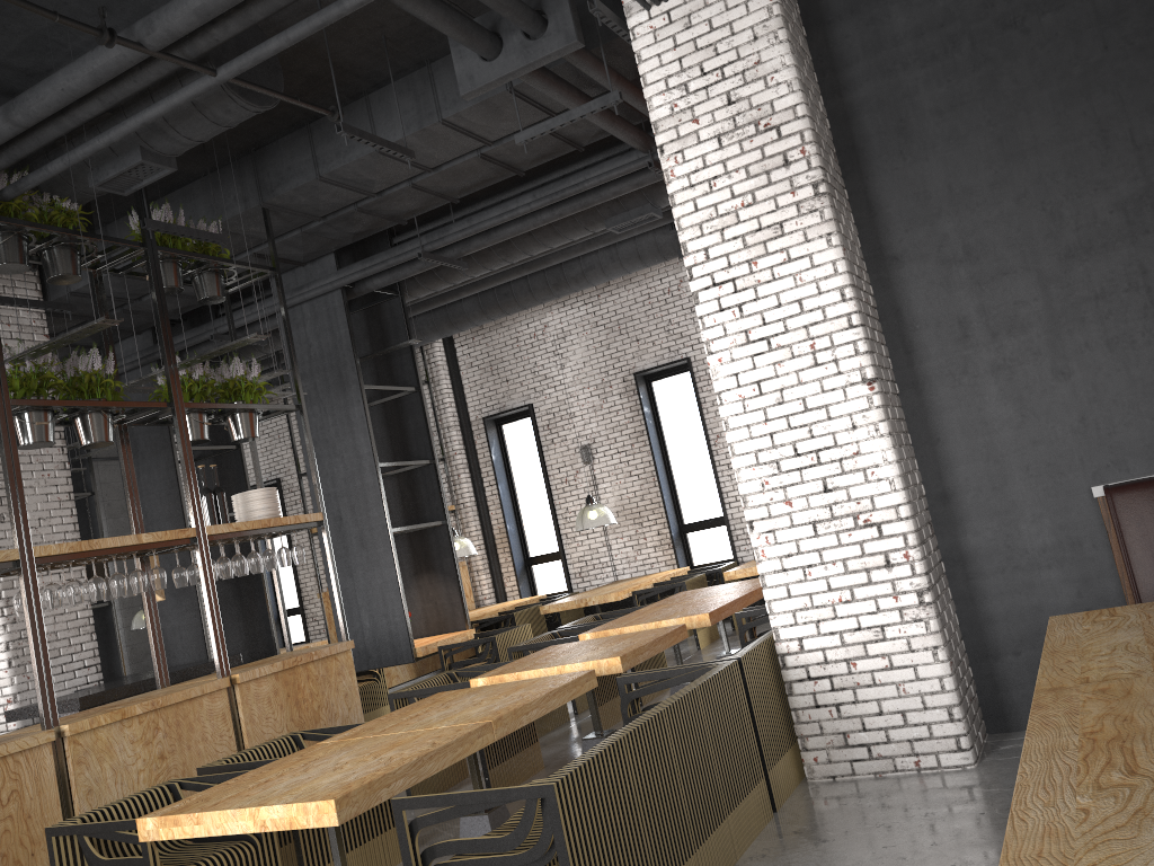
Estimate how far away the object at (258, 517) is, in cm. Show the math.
Edges: (235, 517), (281, 517)
Actual span: about 35.2 cm
Span in pixels = 281 - 235 = 46 px
Focal length: about 1000 px
Distance from the camera = focal length * actual span / span in pixels = 1000 * 35.2 / 46 = 765.2 cm
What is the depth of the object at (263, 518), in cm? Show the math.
Edges: (248, 520), (282, 515)
Actual span: about 25.4 cm
Span in pixels = sqrt((282 - 248)^2 + (520 - 515)^2) = 34 px
Distance from the camera = focal length * actual span / span in pixels = 1000 * 25.4 / 34 = 747.1 cm
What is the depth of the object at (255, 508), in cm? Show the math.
Edges: (234, 511), (280, 508)
Actual span: about 35.1 cm
Span in pixels = sqrt((280 - 234)^2 + (511 - 508)^2) = 46 px
Distance from the camera = focal length * actual span / span in pixels = 1000 * 35.1 / 46 = 763.0 cm
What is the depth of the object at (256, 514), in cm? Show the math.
Edges: (234, 515), (282, 515)
Actual span: about 36.1 cm
Span in pixels = 282 - 234 = 48 px
Distance from the camera = focal length * actual span / span in pixels = 1000 * 36.1 / 48 = 752.1 cm
